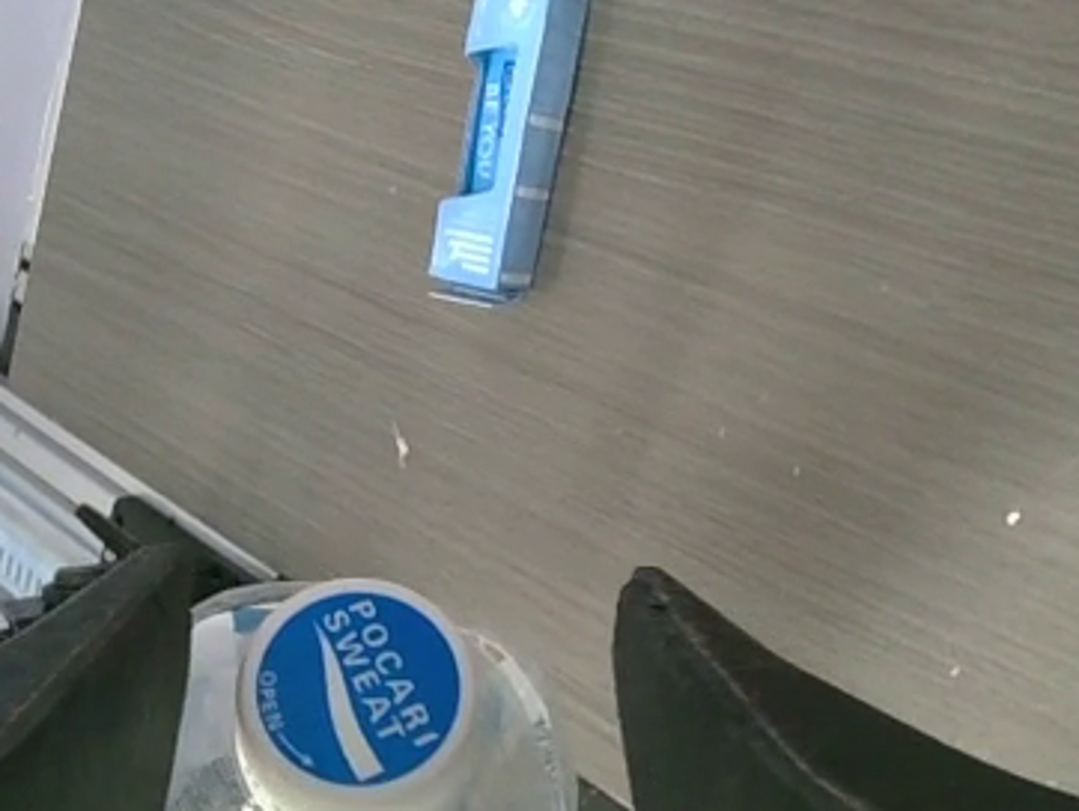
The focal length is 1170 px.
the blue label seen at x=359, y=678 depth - 141 millimeters
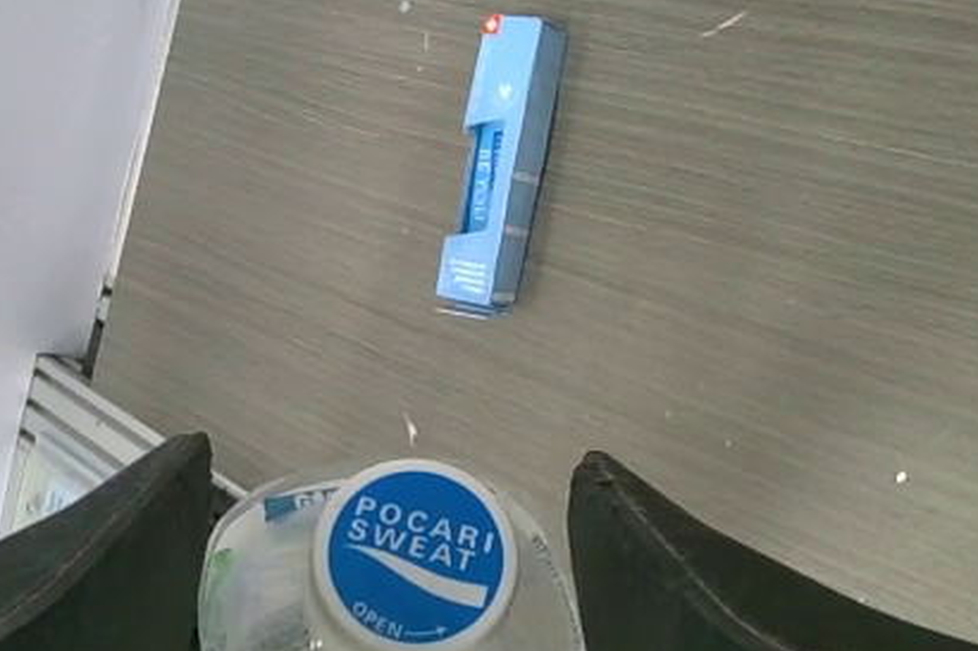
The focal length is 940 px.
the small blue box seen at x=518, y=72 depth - 510 millimeters
